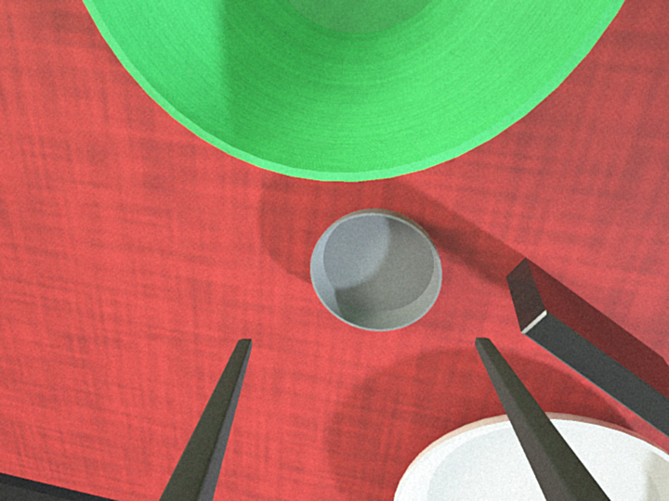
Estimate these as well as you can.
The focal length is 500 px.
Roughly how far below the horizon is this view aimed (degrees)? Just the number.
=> 63
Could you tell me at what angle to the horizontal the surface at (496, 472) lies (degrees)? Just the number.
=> 0
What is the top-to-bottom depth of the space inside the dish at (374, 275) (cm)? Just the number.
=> 1.1
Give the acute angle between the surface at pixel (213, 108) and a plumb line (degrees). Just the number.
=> 30
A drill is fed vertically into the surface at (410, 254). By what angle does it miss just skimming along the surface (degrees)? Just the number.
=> 90
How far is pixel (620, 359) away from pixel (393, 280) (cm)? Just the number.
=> 8.8
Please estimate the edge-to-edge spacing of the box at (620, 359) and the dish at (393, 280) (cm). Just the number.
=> 2.6
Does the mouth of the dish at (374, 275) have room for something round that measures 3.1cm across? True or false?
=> True
